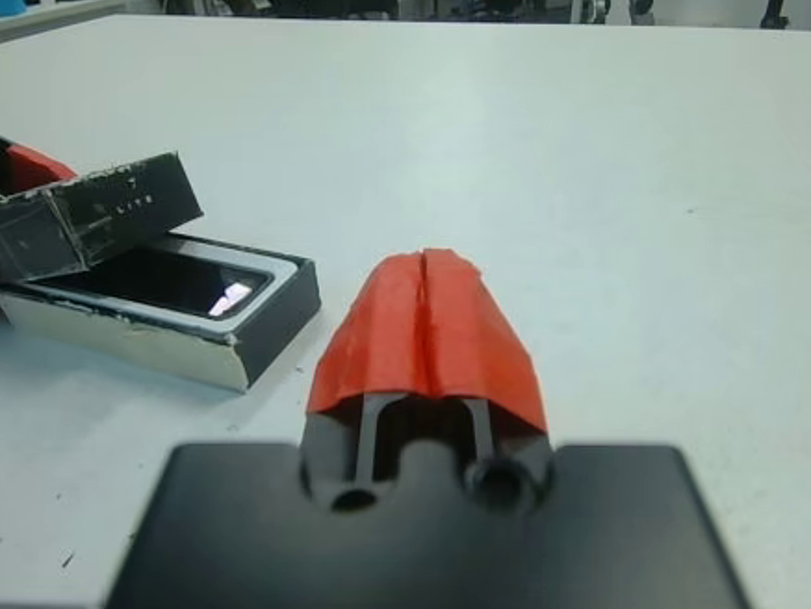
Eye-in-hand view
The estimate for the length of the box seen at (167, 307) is 9.0 cm.
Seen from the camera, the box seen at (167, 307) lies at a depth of 17.8 cm.
